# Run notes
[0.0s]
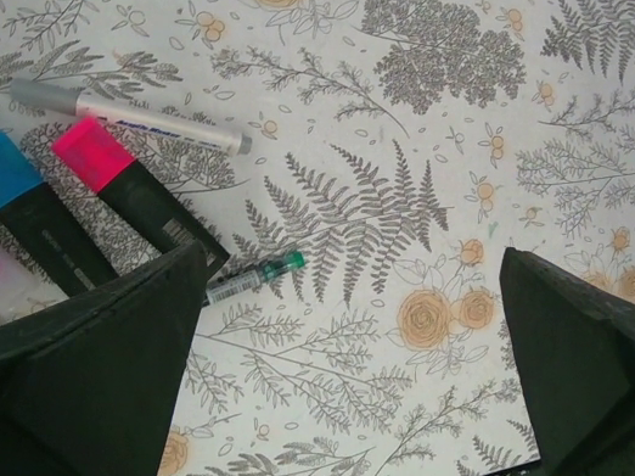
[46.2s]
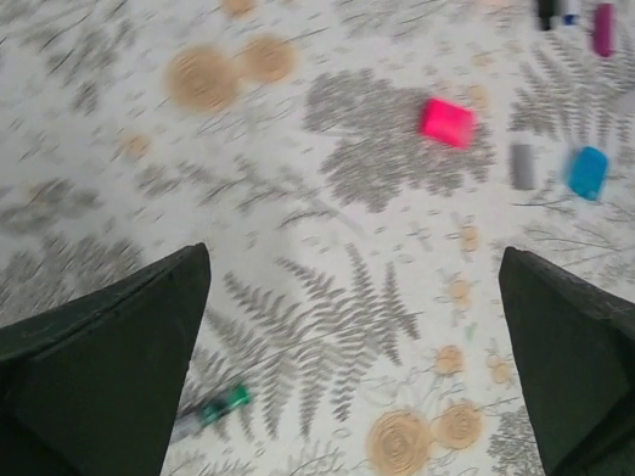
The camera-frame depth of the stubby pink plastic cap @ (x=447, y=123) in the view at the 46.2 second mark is 0.330 m.
